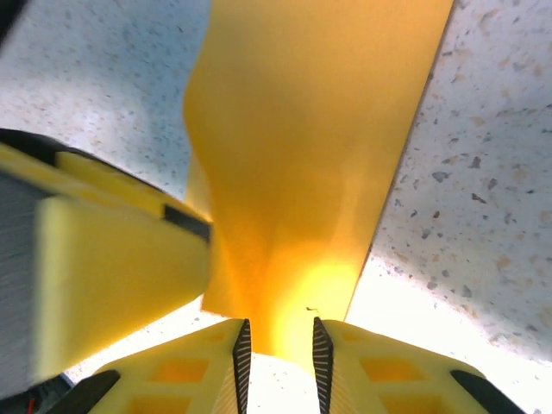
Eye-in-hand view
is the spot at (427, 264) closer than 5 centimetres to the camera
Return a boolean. False
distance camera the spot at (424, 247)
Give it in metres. It's 0.107 metres away.
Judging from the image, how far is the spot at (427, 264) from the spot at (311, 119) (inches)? They're about 2.5 inches apart.
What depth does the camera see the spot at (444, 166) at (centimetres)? 9.9 centimetres from the camera.
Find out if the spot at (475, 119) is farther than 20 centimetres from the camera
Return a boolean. False
